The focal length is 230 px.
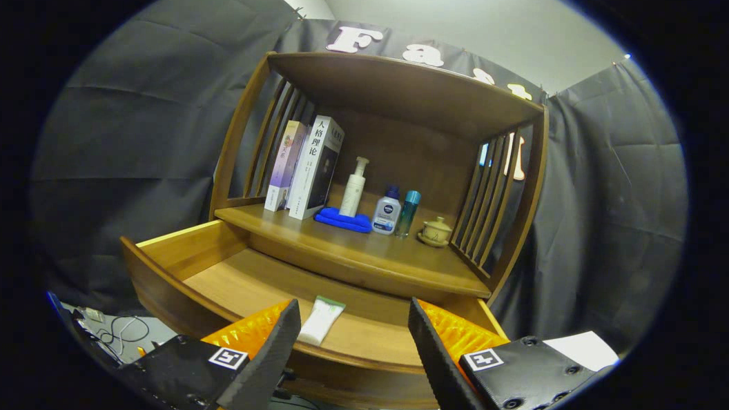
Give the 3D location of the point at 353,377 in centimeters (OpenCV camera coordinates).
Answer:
(-0.9, 17.7, 14.5)

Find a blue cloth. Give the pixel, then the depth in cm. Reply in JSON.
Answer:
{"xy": [342, 219], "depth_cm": 51.9}

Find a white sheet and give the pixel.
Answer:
(583, 348)

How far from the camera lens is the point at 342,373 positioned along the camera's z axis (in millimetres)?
146

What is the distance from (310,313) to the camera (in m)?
0.315

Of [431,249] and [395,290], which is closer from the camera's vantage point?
[395,290]

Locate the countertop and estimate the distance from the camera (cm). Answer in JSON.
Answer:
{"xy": [355, 250], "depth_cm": 38.2}

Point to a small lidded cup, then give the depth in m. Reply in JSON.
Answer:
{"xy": [435, 231], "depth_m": 0.547}

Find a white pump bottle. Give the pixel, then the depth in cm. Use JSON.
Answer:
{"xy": [353, 188], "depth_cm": 57.5}

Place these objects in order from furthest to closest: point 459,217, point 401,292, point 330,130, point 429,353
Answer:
point 459,217, point 330,130, point 401,292, point 429,353

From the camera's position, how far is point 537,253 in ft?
2.570

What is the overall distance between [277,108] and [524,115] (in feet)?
1.857

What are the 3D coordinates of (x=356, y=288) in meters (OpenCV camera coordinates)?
(-0.016, 0.200, 0.447)

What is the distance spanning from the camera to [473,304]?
12.20 inches

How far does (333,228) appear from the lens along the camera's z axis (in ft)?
1.599

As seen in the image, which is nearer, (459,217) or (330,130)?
(330,130)

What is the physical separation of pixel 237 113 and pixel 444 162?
0.566m

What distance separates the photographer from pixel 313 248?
339 millimetres

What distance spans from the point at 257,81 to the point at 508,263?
58.8 centimetres

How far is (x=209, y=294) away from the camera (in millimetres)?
269

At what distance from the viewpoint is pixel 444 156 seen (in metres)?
0.641

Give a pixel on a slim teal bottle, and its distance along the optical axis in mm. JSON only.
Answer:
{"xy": [408, 213], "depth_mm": 567}

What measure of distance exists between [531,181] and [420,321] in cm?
32.5
